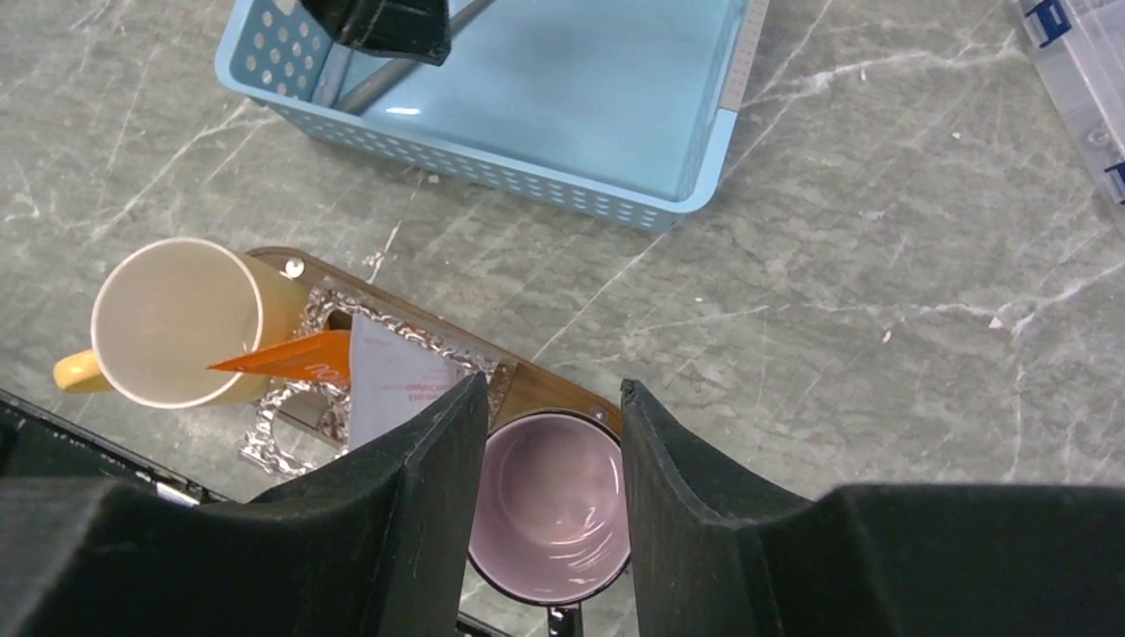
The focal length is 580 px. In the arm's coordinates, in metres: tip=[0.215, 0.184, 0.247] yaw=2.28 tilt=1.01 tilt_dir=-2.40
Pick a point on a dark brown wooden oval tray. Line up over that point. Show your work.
Dark brown wooden oval tray: at (539, 377)
Where the gripper would land: (581, 392)
Gap right in the picture ~ -0.027 m
Gap up in the picture ~ 0.009 m
Picture right, in the arm's axes = (cos(yaw), sin(yaw)) = (cos(2.28), sin(2.28)) = (-0.651, 0.759)
Picture up, in the arm's axes = (-sin(yaw), cos(yaw)) = (-0.759, -0.651)
Move = gap right * picture right + gap up * picture up = -0.027 * (-0.651, 0.759) + 0.009 * (-0.759, -0.651) = (0.011, -0.026) m
Goal = tip + move = (0.215, 0.184) + (0.011, -0.026) = (0.226, 0.158) m
Length of the move = sqrt(0.011**2 + (-0.026)**2) = 0.028 m
Already lined up (within 0.02 m)? 0.028 >= 0.02, so no
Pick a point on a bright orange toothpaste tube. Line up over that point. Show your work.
Bright orange toothpaste tube: at (285, 356)
Where the gripper would land: (581, 392)
Gap right in the picture ~ -0.108 m
Gap up in the picture ~ 0.012 m
Picture right, in the arm's axes = (cos(yaw), sin(yaw)) = (cos(2.28), sin(2.28)) = (-0.651, 0.759)
Picture up, in the arm's axes = (-sin(yaw), cos(yaw)) = (-0.759, -0.651)
Move = gap right * picture right + gap up * picture up = -0.108 * (-0.651, 0.759) + 0.012 * (-0.759, -0.651) = (0.061, -0.090) m
Goal = tip + move = (0.215, 0.184) + (0.061, -0.090) = (0.276, 0.094) m
Length of the move = sqrt(0.061**2 + (-0.090)**2) = 0.109 m
Already lined up (within 0.02 m)? 0.109 >= 0.02, so no
